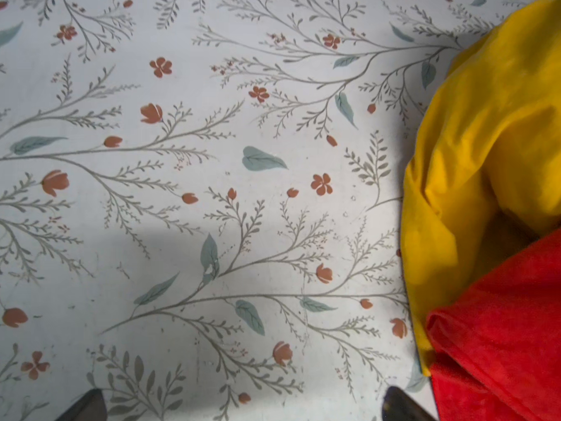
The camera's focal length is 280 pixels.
- Which way must the camera pan, right or left, for the cloth @ column 528, row 148 to arrive at the middle of the frame?
= right
- If the robot shifts sideways to the camera's right, does it go toward or away from the big bright red garment @ column 537, row 374?
= toward
- If arms enter from the left and right edges of the photo and the nearer arm always does the grasp, should the right arm take the big bright red garment @ column 537, row 374?
= yes
